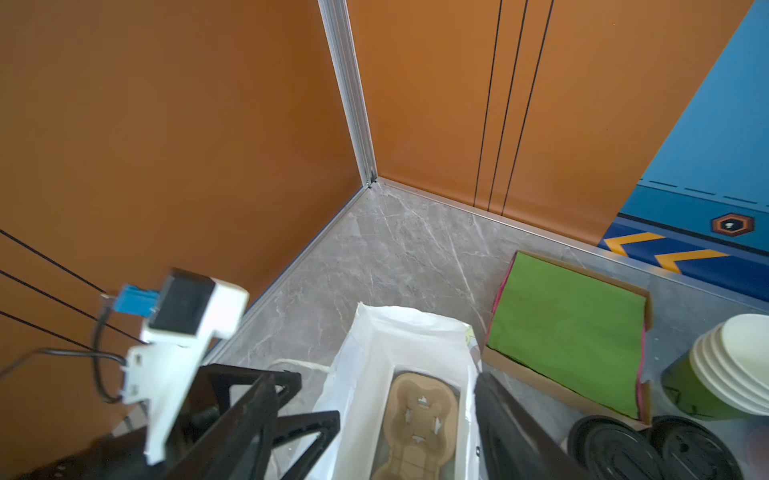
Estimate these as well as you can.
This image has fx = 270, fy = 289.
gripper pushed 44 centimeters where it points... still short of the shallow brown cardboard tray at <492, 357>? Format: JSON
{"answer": false}
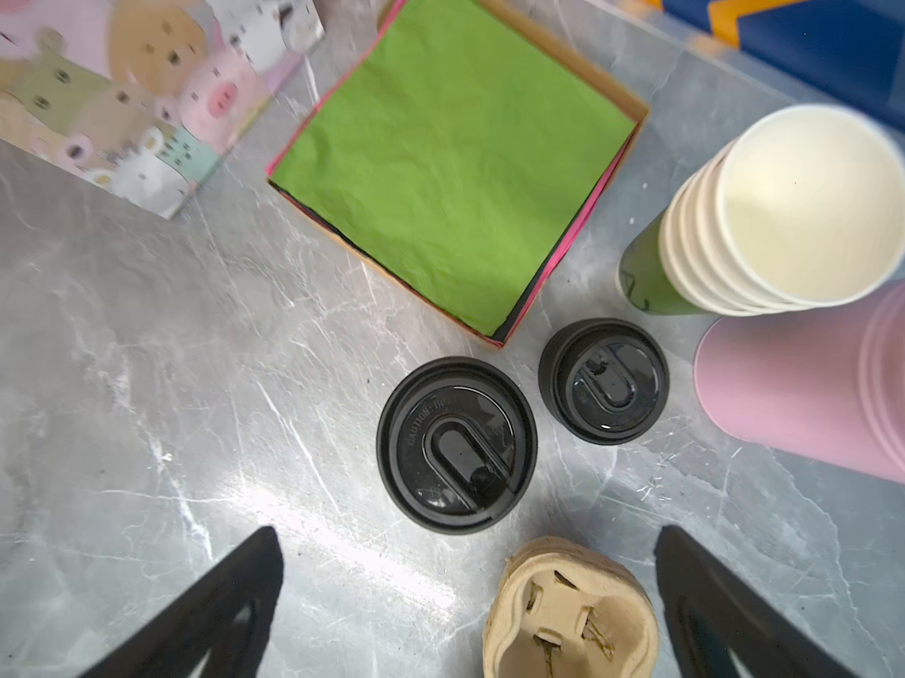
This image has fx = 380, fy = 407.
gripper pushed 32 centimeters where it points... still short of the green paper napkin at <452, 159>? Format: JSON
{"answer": false}
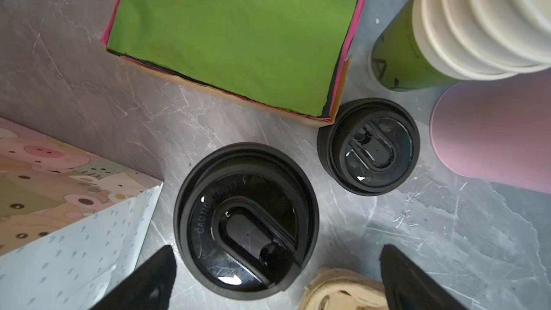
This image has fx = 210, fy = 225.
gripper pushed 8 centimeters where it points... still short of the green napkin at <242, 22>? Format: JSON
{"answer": true}
